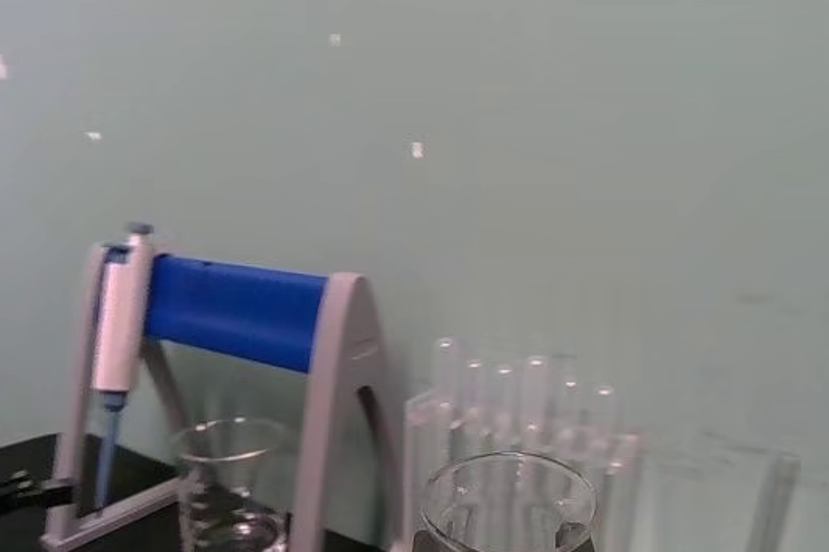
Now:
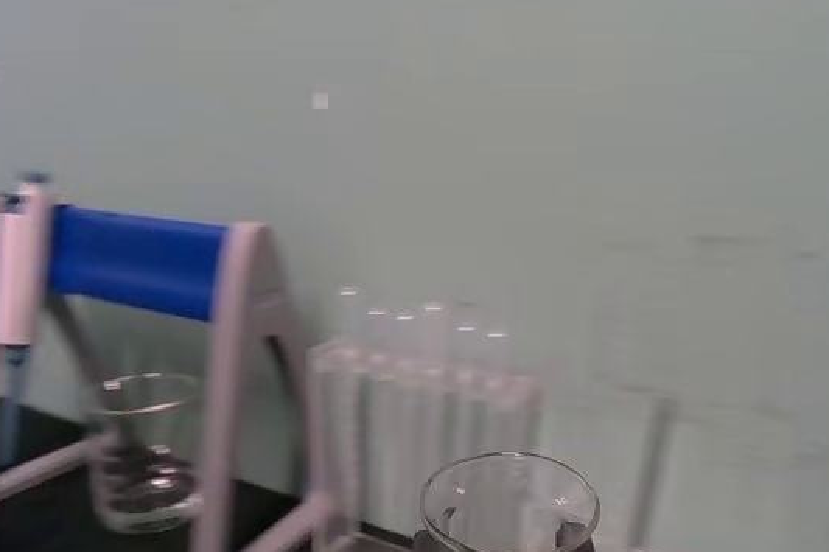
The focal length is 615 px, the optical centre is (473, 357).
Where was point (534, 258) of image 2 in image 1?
[639, 309]
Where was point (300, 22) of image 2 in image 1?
[400, 75]
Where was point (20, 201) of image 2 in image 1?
[129, 251]
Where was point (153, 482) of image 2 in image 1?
[236, 528]
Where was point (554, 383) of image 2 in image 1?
[659, 440]
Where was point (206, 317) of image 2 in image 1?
[304, 366]
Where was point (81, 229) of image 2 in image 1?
[182, 277]
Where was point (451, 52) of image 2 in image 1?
[555, 100]
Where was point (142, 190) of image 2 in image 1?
[236, 238]
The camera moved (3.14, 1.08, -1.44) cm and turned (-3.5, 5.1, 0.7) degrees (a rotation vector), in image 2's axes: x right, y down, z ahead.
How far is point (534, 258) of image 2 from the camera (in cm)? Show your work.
Match in image 1: (639, 309)
Lens distortion: small
Corrected for the turn = (639, 309) rotated by (3.5, -5.1, -0.7) degrees = (582, 271)
Disparity in x = 582 - 534 = 48 px
Pixels from centre = 582 - 473 = 109 px
Depth = (focal length * move right - pixels from centre * move ahead) / disparity = (615 * 3.14 - 109 * (-1.44)) / 48 = (1931.1 - (-156.96)) / 48 = 2088.06 / 48 = 43.5 cm
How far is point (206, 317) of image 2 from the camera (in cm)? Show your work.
Match in image 1: (304, 366)
Lens distortion: small
Corrected for the turn = (304, 366) rotated by (3.5, -5.1, -0.7) degrees = (243, 331)
Disparity in x = 243 - 206 = 37 px
Pixels from centre = 243 - 473 = -230 px
Depth = (focal length * move right - pixels from centre * move ahead) / disparity = (615 * 3.14 - (-230) * (-1.44)) / 37 = (1931.1 - 331.2) / 37 = 1599.9 / 37 = 43.2 cm
